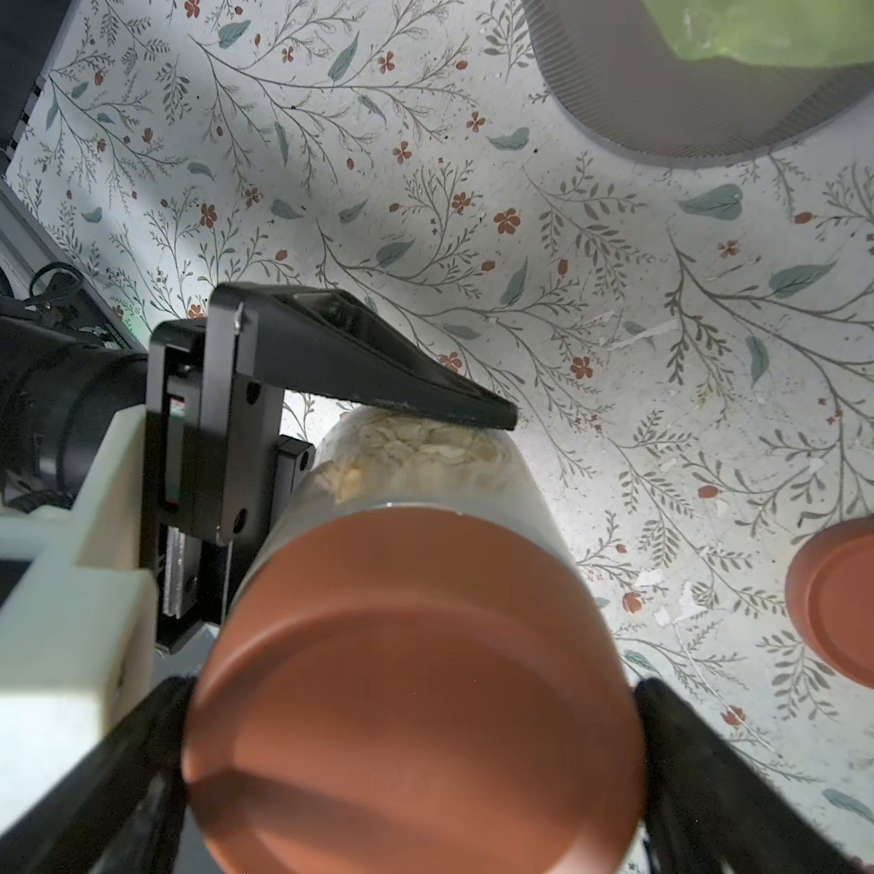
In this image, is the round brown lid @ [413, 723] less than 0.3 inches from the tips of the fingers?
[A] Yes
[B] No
B
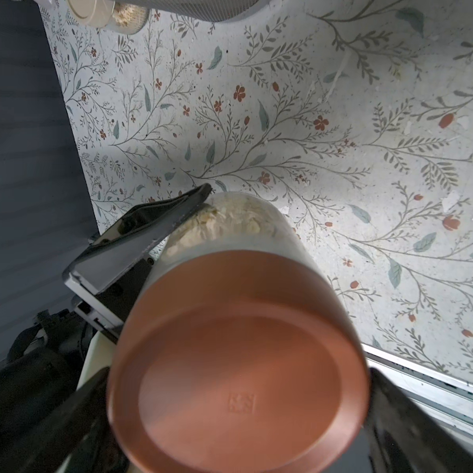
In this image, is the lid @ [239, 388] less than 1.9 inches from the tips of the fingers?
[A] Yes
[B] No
A
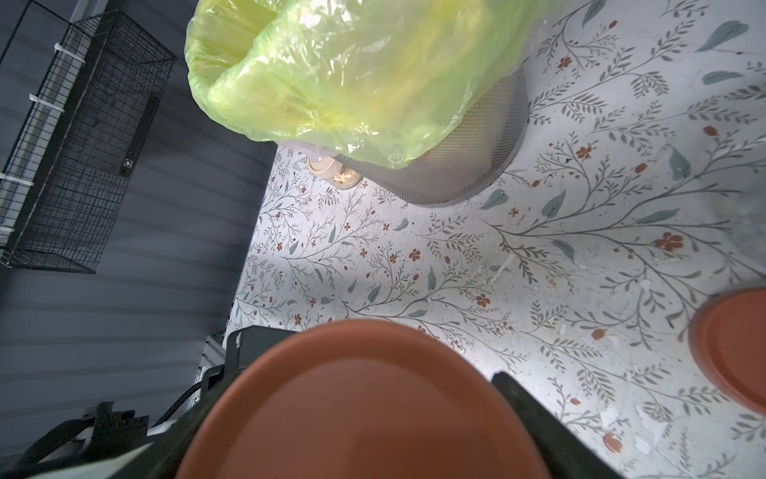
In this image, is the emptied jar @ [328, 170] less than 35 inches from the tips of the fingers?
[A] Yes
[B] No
A
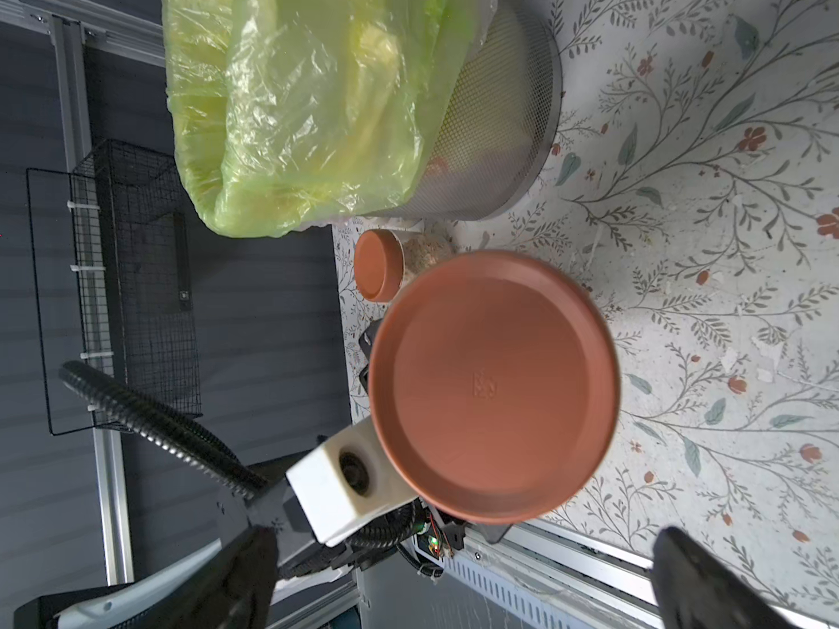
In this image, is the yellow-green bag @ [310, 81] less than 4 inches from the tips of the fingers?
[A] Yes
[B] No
B
